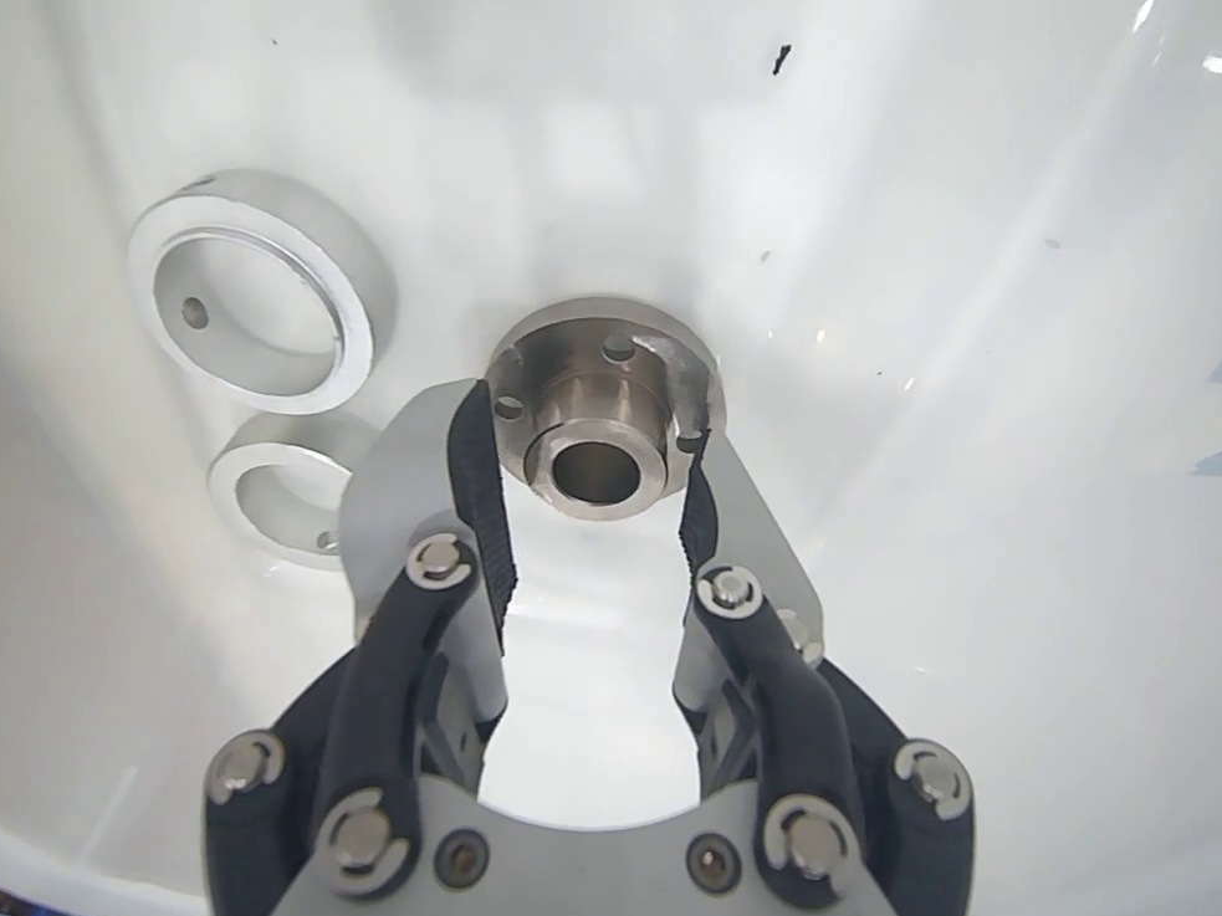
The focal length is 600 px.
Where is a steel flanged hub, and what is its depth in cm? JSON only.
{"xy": [598, 428], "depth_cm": 12.1}
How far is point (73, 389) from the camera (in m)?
0.15
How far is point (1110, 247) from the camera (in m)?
0.11
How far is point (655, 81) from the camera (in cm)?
9.6
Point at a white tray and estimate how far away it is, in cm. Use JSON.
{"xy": [932, 152], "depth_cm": 10.0}
